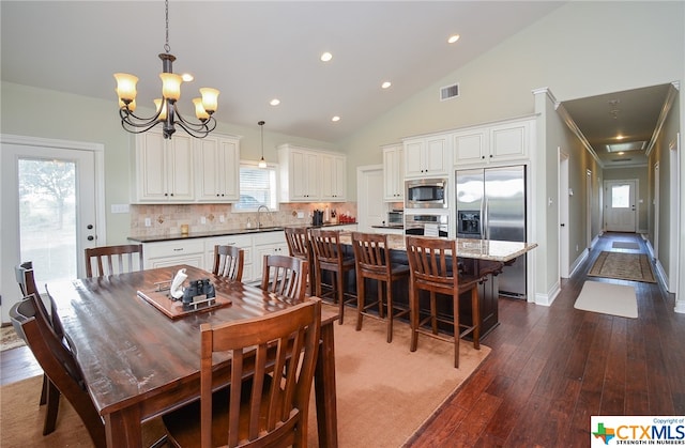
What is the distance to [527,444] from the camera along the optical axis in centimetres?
180

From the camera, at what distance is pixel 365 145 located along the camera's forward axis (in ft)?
22.7

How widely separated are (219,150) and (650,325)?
5.79 metres

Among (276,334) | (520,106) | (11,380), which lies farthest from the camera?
(520,106)

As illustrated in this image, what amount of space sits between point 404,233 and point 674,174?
3.71m

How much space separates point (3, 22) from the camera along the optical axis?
283 centimetres

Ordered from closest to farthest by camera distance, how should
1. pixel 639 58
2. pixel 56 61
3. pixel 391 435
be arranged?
1. pixel 391 435
2. pixel 56 61
3. pixel 639 58

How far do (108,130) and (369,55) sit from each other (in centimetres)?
358

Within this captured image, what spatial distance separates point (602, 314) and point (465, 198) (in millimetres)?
2144

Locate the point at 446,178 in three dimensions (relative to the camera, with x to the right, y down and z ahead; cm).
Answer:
(162, -71, 502)

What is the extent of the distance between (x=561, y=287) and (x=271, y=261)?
4.85 meters

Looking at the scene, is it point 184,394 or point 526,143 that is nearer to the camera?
point 184,394

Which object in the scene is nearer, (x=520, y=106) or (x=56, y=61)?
(x=56, y=61)

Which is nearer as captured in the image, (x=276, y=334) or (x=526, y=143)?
(x=276, y=334)

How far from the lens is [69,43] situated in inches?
125

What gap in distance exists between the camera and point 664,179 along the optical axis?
526cm

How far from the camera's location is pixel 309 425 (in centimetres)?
203

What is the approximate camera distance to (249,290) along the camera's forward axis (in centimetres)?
215

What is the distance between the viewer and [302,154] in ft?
20.4

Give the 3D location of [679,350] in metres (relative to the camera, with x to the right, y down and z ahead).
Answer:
(2.96, 1.11, 2.85)

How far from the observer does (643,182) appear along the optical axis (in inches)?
456

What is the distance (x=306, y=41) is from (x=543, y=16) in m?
3.52

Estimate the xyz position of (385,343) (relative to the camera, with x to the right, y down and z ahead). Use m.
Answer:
(0.41, 1.14, 3.09)
